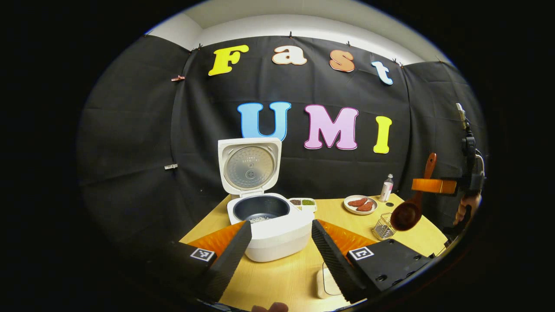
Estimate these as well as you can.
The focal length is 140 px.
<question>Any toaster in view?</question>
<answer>No</answer>
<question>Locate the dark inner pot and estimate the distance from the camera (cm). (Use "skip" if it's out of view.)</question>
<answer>(x=260, y=209), 55.6 cm</answer>
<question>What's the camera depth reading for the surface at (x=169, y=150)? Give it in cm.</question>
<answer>75.8 cm</answer>
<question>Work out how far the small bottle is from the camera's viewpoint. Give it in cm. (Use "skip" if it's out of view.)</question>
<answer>62.4 cm</answer>
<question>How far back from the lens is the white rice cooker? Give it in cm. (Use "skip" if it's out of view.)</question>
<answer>29.4 cm</answer>
